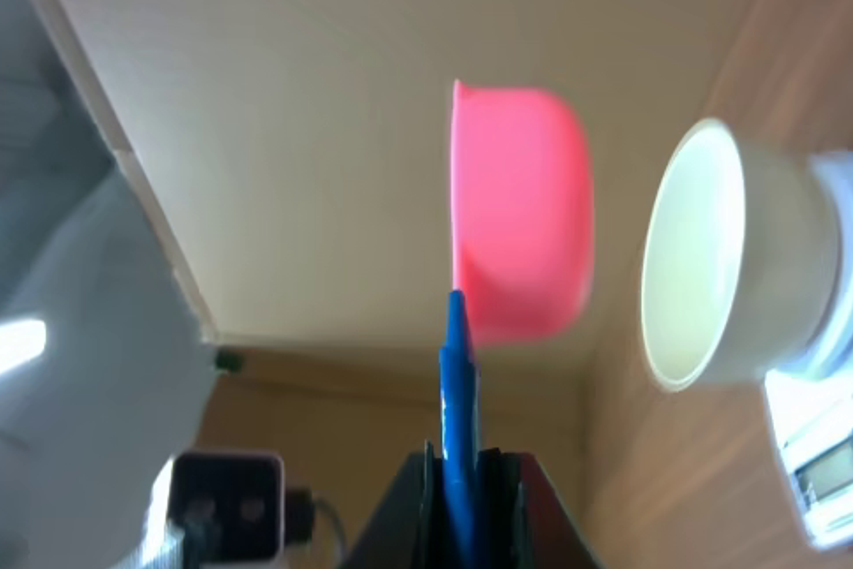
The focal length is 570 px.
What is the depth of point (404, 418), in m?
1.102
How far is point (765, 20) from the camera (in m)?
0.513
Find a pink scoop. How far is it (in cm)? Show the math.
Location: (522, 199)
Edges: (518, 88), (526, 340)
Size in the image = sqrt((526 - 518)^2 + (340 - 88)^2) = 252 px
Physical size: about 6.1 cm
Distance from the camera = focal length * physical size / size in the image = 570 * 6.1 / 252 = 13.8 cm
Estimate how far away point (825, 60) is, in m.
0.409
